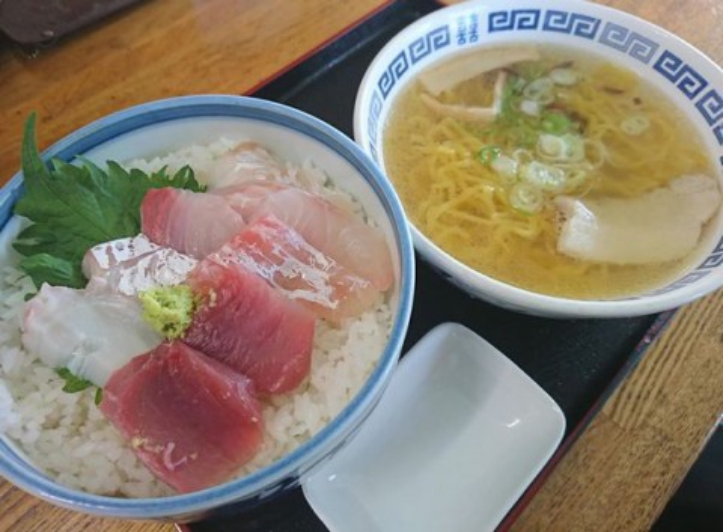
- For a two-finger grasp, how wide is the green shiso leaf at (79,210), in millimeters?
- Looks like 67 millimeters.
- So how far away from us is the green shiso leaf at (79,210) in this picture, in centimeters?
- It's roughly 39.2 centimeters from the lens.
